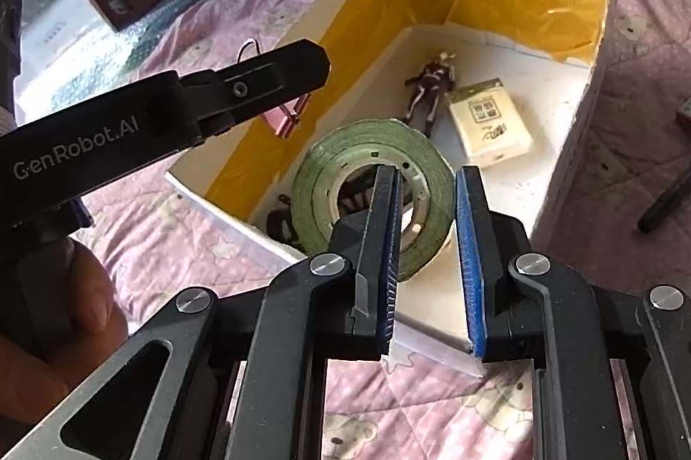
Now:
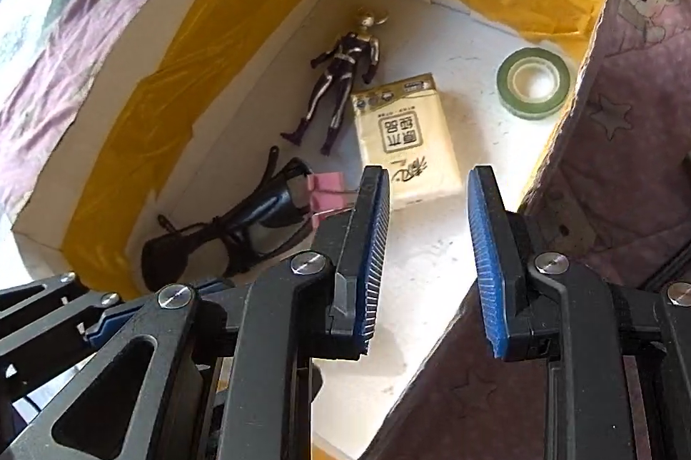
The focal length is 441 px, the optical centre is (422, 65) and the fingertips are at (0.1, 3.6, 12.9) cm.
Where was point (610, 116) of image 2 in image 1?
[619, 98]
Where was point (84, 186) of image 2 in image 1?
[228, 158]
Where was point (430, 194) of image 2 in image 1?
[510, 147]
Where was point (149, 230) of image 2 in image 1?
[272, 204]
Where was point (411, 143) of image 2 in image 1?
[493, 116]
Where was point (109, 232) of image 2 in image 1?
[240, 199]
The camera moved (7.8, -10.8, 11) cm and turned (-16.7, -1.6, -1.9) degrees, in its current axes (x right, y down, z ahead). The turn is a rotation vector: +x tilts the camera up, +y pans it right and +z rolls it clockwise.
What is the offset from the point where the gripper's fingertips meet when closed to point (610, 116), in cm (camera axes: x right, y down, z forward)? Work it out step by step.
Same point in image 1: (619, 98)
Lens distortion: significant, but it mostly cancels in the depth
Corrected for the turn = (619, 98) rotated by (16.7, 1.6, 1.9) degrees = (639, -25)
Parallax in y = -25 - 116 = -141 px
Pixels from centre = -25 - 65 = -90 px
Depth = (focal length · move down - pixels from centre · move ahead) / parallax = (441 · (-10.8) - (-90) · 11) / (-141) = (-4762.8 - (-990)) / (-141) = -3772.8 / (-141) = 26.8 cm
Right of the camera ≈ 12.2 cm
Down from the camera ≈ 3.3 cm
From the fingertips = (right, down, depth) - fingertips = (12.2, 3.3, 26.8) - (0.1, 3.6, 12.9) = (12.1, -0.3, 13.9) cm
Between the fingers? no
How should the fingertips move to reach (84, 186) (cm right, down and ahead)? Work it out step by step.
Same point in image 1: (228, 158)
Lens distortion: too large to triangulate
Depth by eye ≈ 21.0 cm
Right of the camera ≈ -21.4 cm
Down from the camera ≈ 7.6 cm
From the fingertips = (right, down, depth) - fingertips = (-21.4, 7.6, 21.0) - (0.1, 3.6, 12.9) = (-21.5, 4.0, 8.1) cm
Between the fingers? no
